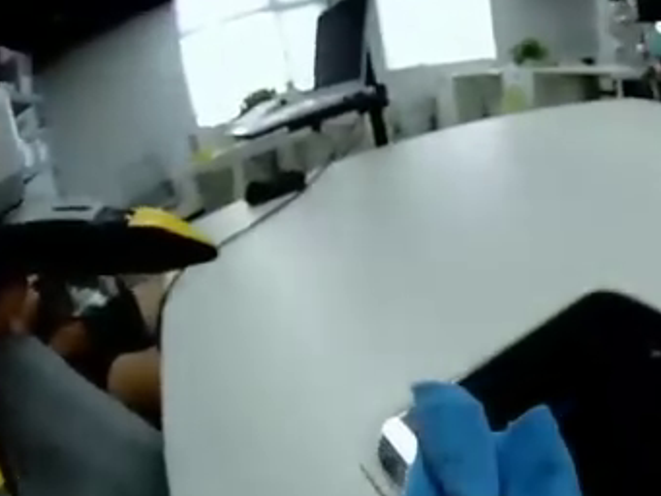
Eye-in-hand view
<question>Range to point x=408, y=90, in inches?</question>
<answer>I'd say 186.4 inches.</answer>
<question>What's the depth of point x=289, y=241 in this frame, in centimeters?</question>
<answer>Point x=289, y=241 sits about 41.7 centimeters away.</answer>
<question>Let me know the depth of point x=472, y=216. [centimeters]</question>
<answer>Around 34.1 centimeters.</answer>
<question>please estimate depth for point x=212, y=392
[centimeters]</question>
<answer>Close to 23.2 centimeters.</answer>
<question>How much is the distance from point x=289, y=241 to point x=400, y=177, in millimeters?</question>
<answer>My estimate is 182 millimeters.</answer>
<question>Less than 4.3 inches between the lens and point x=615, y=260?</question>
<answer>No</answer>
